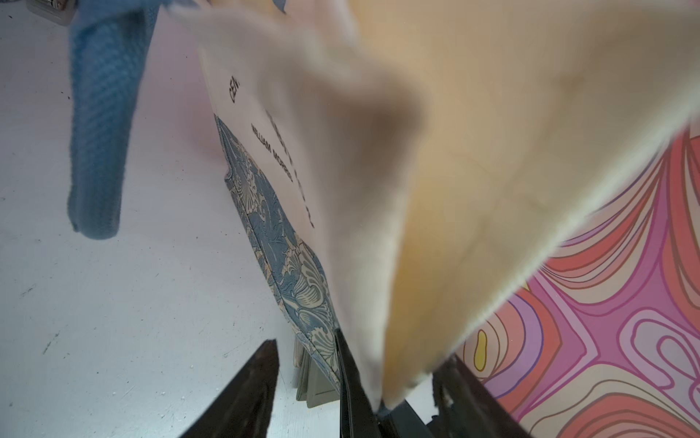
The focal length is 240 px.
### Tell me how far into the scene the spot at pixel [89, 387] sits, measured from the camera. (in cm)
Roughly 24.6 cm from the viewpoint.

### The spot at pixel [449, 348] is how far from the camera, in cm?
Approximately 8.0 cm.

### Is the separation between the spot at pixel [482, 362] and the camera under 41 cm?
no

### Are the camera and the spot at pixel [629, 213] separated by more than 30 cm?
yes

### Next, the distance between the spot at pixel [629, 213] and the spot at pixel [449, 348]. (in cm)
Straight line: 71.1 cm.

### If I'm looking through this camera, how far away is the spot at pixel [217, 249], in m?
0.345 m, roughly.

